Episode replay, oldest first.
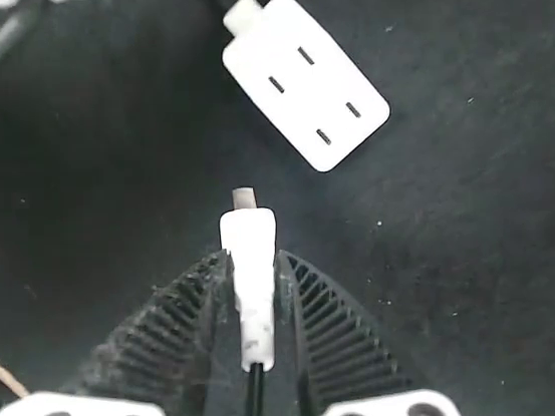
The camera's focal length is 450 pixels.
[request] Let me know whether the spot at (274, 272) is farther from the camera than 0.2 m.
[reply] No
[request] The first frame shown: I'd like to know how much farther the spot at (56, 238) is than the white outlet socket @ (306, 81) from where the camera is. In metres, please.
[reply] Approximately 0.034 m
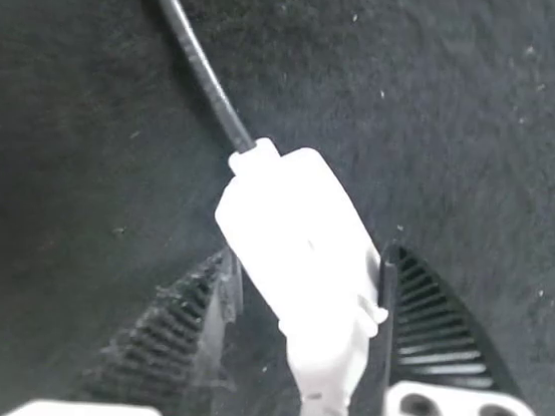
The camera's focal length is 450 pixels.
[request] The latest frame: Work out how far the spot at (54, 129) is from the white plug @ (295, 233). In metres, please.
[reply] Approximately 0.066 m
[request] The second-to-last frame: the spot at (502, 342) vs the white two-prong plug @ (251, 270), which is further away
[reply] The spot at (502, 342)
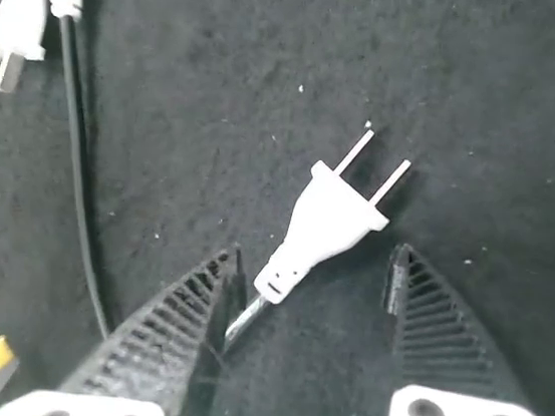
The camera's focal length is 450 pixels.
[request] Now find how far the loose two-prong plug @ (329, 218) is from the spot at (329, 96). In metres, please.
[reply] Approximately 0.037 m
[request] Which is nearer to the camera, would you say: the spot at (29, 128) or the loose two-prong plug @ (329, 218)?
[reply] The loose two-prong plug @ (329, 218)
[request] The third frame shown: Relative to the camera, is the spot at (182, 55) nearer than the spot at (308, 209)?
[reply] No
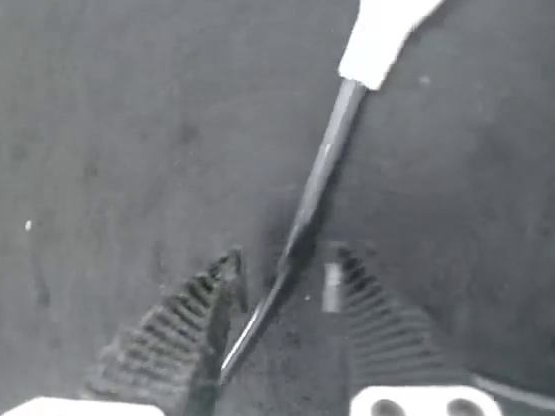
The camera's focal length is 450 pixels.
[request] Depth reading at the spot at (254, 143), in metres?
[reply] Approximately 0.127 m
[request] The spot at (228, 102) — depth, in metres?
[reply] Approximately 0.126 m
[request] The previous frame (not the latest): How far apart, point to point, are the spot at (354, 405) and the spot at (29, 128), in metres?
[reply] Approximately 0.144 m
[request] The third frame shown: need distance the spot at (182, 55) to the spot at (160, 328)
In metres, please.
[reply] Approximately 0.090 m
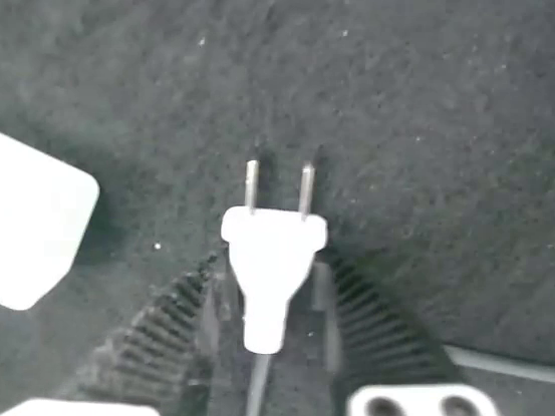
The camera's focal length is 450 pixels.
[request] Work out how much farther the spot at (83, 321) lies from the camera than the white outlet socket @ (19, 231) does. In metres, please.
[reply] Approximately 0.026 m
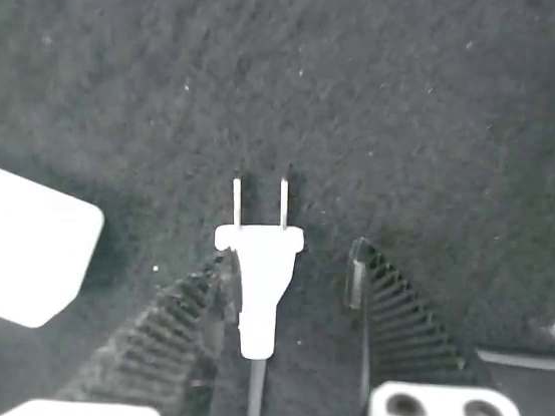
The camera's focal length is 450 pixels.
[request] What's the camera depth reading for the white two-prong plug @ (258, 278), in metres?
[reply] Approximately 0.121 m
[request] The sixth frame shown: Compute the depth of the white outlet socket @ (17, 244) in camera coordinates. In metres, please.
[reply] Approximately 0.118 m
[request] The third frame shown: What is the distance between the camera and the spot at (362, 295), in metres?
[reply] Approximately 0.129 m
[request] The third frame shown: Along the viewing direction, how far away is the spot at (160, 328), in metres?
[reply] Approximately 0.096 m
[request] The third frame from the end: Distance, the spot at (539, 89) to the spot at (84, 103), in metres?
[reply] Approximately 0.123 m
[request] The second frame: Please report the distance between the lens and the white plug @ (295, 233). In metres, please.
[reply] Approximately 0.113 m
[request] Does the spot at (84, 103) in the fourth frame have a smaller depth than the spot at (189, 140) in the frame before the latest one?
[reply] No
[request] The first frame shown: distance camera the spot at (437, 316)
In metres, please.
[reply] Approximately 0.178 m
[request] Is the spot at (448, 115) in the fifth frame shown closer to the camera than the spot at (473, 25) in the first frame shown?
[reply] Yes
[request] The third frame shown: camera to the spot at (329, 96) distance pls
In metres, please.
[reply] Approximately 0.131 m
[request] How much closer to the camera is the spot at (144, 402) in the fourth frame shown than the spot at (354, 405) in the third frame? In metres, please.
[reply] 0.051 m
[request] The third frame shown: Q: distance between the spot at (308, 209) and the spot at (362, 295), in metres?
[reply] Approximately 0.030 m
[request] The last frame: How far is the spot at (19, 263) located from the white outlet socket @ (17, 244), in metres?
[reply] Approximately 0.005 m
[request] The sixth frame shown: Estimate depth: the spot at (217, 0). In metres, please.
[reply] Approximately 0.116 m
